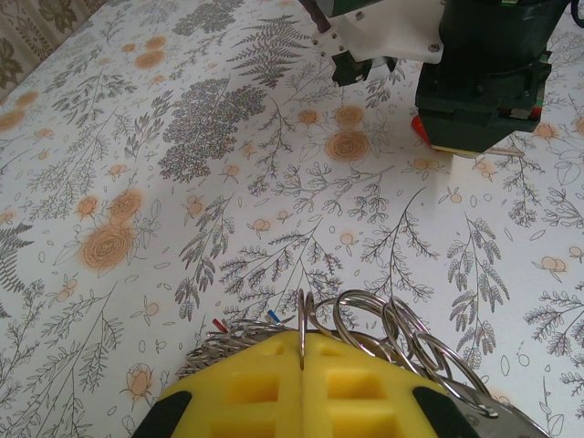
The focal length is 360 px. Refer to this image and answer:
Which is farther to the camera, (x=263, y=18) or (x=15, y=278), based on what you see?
(x=263, y=18)

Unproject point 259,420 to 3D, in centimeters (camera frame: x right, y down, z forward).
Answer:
(-0.6, 3.3, 5.9)

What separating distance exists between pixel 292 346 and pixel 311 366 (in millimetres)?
11

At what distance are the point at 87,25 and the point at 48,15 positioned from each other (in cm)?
5.5

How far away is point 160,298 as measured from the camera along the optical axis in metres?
0.257

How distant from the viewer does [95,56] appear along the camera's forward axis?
0.485m

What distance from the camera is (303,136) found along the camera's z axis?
33.3 cm

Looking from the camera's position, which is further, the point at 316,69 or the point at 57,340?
the point at 316,69

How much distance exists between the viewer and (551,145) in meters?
0.285

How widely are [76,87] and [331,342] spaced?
1.638ft

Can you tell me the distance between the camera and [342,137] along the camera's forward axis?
325 millimetres

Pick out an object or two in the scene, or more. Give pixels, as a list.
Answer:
- keyring (406, 330)

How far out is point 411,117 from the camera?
0.327 metres

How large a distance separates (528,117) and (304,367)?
19.6 cm

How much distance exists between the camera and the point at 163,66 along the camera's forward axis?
443 mm

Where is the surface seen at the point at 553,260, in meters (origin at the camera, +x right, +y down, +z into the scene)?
(0.170, 0.027, 0.231)

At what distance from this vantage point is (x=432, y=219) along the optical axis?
10.33 inches

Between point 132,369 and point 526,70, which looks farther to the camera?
point 132,369
